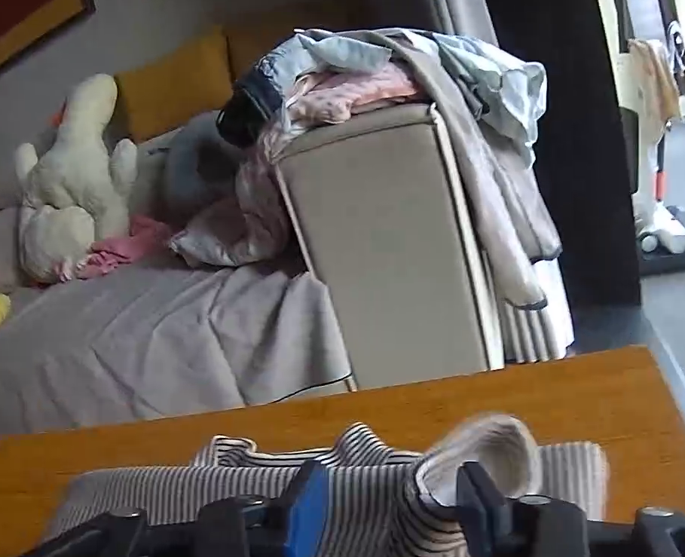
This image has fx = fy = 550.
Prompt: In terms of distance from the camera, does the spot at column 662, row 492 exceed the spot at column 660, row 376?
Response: No.

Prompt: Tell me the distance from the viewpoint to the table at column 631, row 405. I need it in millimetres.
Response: Approx. 272 mm.

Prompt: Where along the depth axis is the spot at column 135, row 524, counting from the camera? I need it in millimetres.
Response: Approx. 84 mm.

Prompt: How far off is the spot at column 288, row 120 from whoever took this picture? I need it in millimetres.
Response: Approx. 813 mm.

